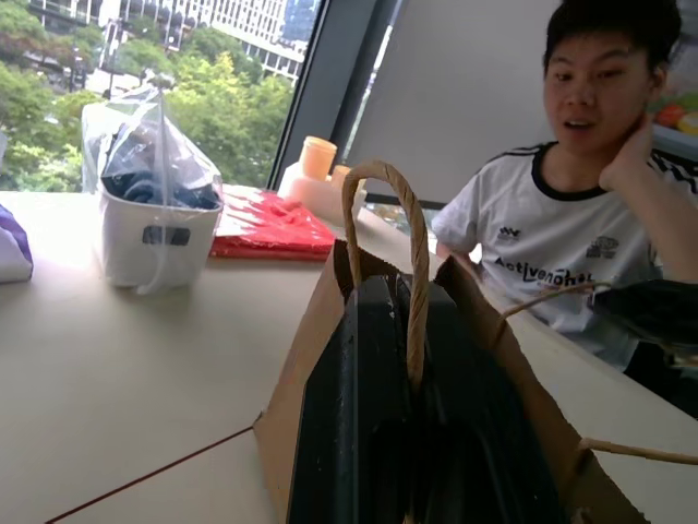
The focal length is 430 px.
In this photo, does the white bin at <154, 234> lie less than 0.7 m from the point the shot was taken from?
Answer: yes
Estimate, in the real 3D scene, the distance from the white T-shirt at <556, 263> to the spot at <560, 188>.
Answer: 13.5 cm
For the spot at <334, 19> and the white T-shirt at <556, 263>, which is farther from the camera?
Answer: the spot at <334, 19>
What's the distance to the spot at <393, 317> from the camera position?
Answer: 7.4 cm
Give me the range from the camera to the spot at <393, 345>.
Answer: 6.7 cm
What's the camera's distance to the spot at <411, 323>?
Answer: 7.0 cm
